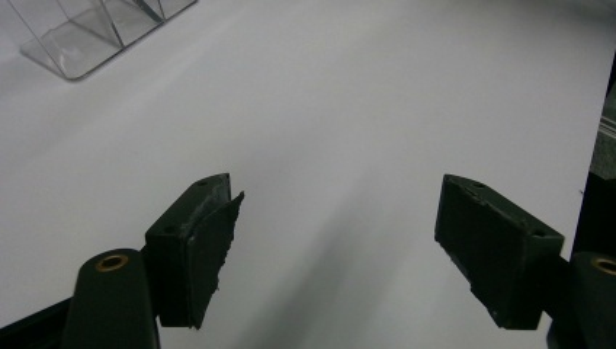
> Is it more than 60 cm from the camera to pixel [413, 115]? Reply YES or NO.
NO.
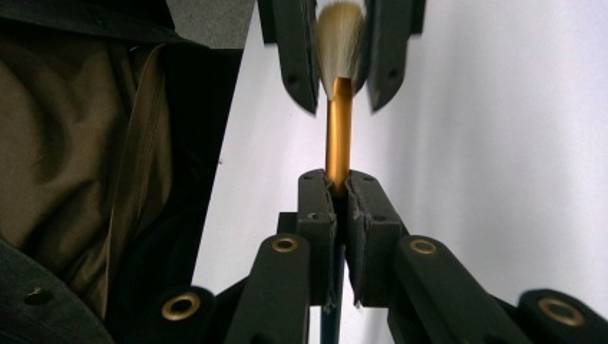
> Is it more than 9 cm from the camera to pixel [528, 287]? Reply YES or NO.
YES.
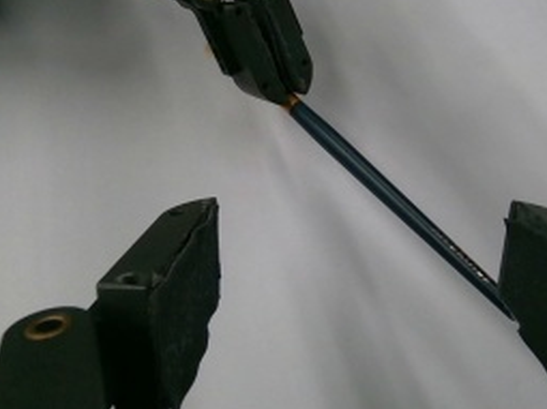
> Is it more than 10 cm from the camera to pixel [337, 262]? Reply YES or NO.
YES.
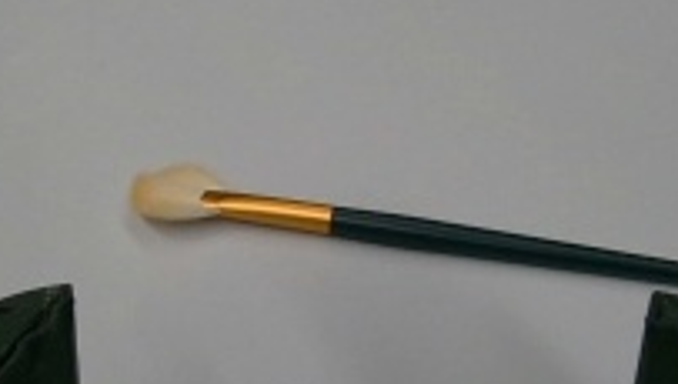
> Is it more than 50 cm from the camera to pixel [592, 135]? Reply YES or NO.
NO.
